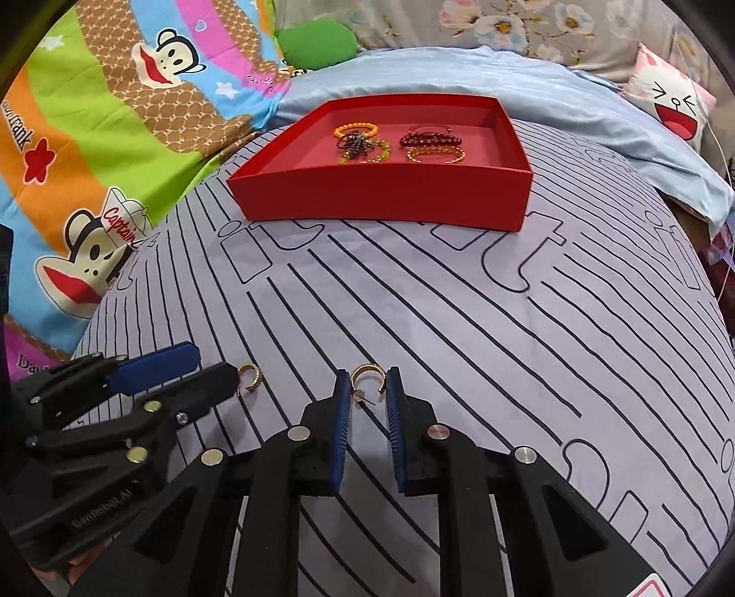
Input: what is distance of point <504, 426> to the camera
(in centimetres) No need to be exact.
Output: 11
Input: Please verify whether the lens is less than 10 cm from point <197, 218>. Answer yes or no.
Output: No.
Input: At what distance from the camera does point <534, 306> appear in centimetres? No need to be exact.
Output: 15
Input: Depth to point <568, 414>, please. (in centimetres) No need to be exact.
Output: 11
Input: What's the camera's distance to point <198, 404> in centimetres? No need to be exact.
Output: 10
